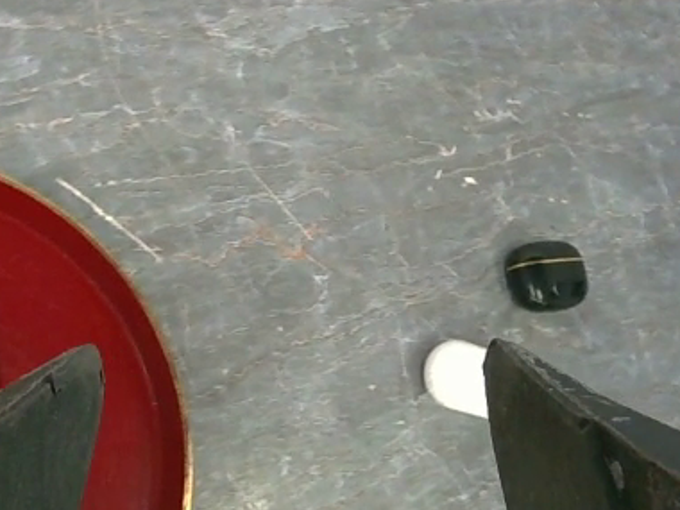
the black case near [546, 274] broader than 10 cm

No

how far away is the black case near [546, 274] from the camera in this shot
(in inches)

I'd estimate 17.1 in.

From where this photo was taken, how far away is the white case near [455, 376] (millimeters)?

It's about 396 mm away.

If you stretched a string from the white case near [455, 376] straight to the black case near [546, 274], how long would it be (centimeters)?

I'd say 9.5 cm.

